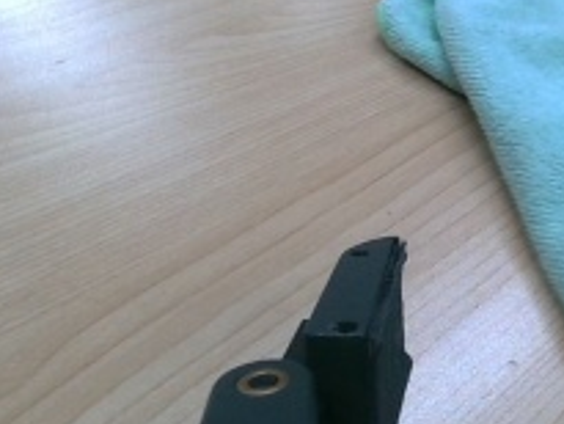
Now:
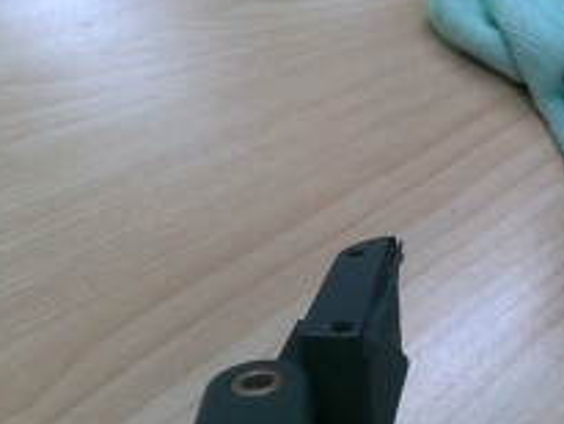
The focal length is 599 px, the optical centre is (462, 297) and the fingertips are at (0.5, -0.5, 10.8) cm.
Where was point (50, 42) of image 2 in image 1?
[27, 79]
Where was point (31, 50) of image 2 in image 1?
[10, 86]
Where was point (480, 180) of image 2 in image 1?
[416, 185]
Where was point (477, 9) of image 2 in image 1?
[424, 25]
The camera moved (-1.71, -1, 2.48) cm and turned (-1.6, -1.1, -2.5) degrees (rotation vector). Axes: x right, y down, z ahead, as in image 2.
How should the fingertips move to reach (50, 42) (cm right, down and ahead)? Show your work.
In image 1: (27, 79)
Lens distortion: small
Without the rotation = (27, 79) rotated by (1.6, 1.1, 2.5) degrees = (50, 44)
Disparity in y = 44 - 42 = 2 px, too small to triangulate
Depth by eye: about 20.7 cm
Right of the camera: about -14.4 cm
Down from the camera: about -8.9 cm
From the fingertips = (right, down, depth) - fingertips = (-14.4, -8.9, 20.7) - (0.5, -0.5, 10.8) = (-14.9, -8.4, 9.9) cm
Between the fingers? no
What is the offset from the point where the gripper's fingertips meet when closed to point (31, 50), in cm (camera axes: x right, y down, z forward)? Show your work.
In image 1: (10, 86)
Lens distortion: small
Without the rotation = (10, 86) rotated by (1.6, 1.1, 2.5) degrees = (33, 51)
Disparity in x = 33 - 31 = 2 px, too small to triangulate
Depth by eye: about 20.4 cm
Right of the camera: about -14.8 cm
Down from the camera: about -8.5 cm
From the fingertips = (right, down, depth) - fingertips = (-14.8, -8.5, 20.4) - (0.5, -0.5, 10.8) = (-15.3, -8.0, 9.6) cm
Between the fingers? no
